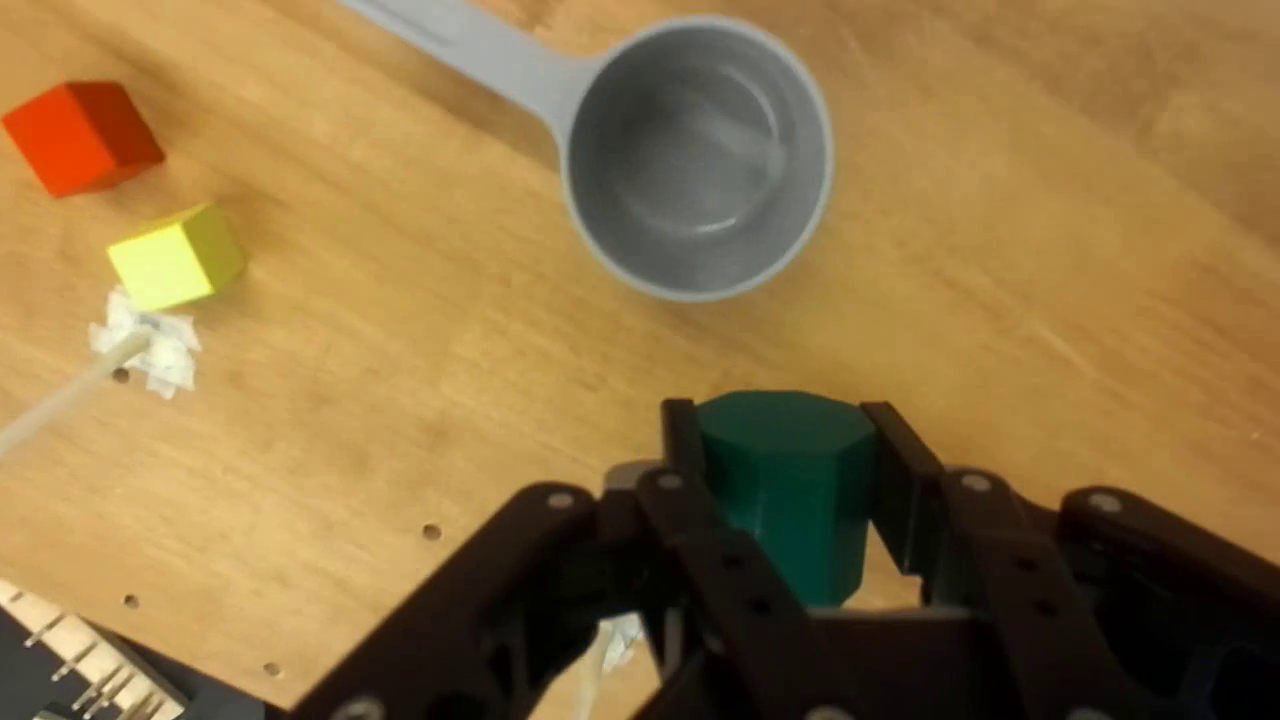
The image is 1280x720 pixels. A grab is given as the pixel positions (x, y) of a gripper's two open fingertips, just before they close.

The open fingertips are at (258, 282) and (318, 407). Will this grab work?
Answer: No

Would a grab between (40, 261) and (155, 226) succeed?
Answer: No

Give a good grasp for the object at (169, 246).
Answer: [[135, 210], [256, 302]]

